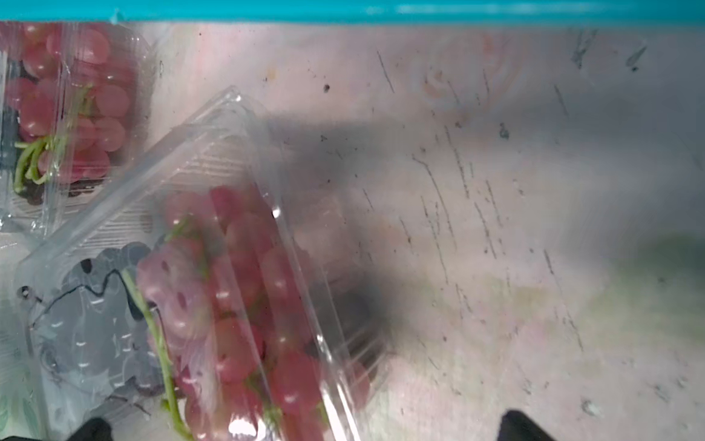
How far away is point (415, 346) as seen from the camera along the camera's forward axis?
0.173 metres

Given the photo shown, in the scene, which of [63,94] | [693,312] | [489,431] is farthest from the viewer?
[63,94]

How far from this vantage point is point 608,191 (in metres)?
0.140

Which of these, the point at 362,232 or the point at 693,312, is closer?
the point at 693,312

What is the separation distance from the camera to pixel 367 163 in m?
0.174

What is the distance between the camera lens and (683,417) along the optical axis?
0.139 m

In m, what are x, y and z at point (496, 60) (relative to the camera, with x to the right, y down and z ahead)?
(0.049, -0.052, 0.149)

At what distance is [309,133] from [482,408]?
0.123m

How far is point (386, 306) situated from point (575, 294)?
0.218ft

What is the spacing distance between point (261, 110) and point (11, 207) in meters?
0.150

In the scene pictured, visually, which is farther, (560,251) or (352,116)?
(352,116)

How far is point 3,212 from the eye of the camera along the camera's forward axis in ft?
0.657

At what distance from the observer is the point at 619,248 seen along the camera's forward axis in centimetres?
14.1

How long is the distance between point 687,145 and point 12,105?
0.955 ft

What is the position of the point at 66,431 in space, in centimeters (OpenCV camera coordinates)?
(-13.7, 9.4, 18.2)

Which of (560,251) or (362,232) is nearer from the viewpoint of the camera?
(560,251)

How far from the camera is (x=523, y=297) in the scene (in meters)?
0.154

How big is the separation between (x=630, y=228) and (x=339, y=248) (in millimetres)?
101

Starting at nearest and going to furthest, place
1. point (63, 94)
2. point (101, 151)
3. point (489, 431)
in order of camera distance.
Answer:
point (489, 431) < point (63, 94) < point (101, 151)

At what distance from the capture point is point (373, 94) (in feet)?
0.556

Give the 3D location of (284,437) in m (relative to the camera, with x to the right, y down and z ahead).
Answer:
(-0.024, 0.067, 0.138)

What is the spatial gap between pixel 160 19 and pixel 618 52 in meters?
0.132

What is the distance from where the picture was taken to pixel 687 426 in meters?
0.139
